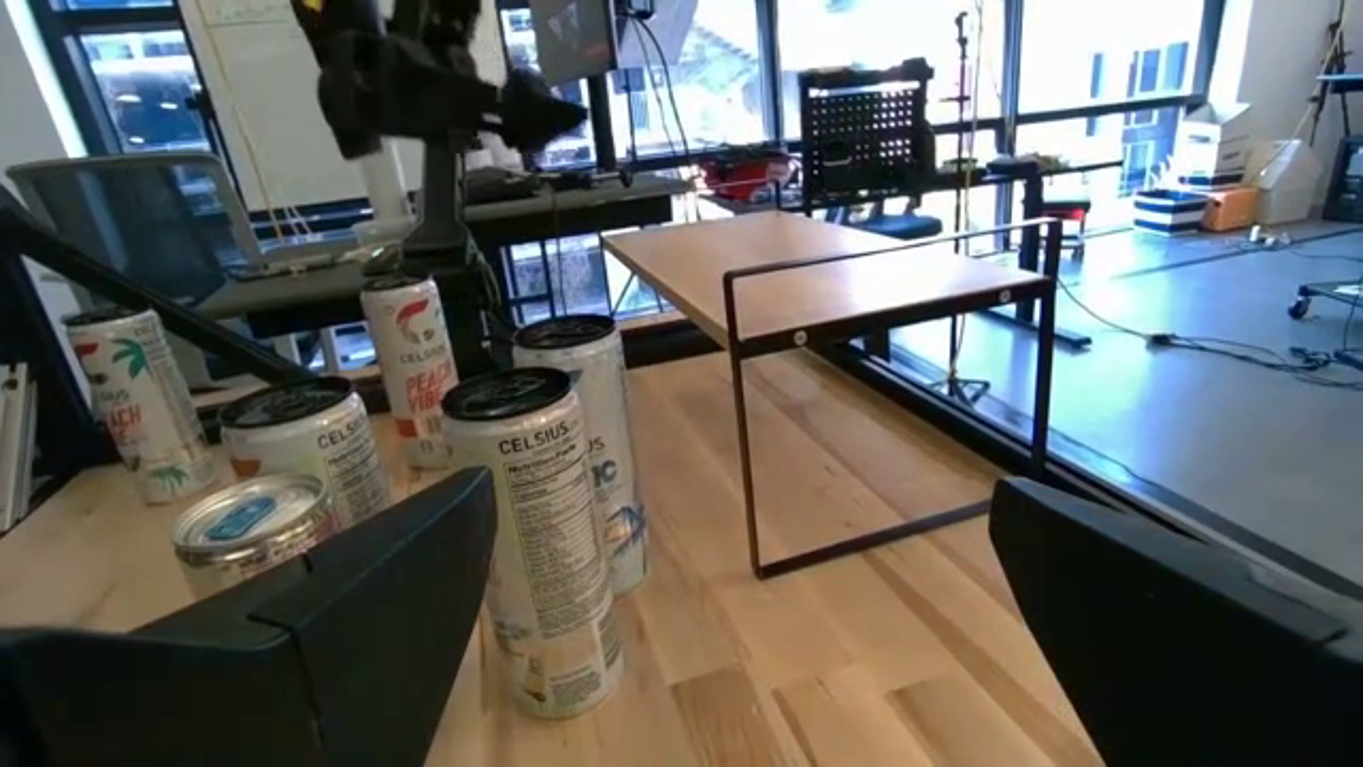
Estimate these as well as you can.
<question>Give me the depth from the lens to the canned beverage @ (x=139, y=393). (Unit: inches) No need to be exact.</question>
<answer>21 inches</answer>
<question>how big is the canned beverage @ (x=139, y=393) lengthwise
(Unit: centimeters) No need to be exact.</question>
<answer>16 centimeters</answer>
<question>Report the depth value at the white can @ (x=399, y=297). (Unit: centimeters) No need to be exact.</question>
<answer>52 centimeters</answer>
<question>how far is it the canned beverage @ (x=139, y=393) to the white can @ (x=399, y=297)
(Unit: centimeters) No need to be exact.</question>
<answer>21 centimeters</answer>
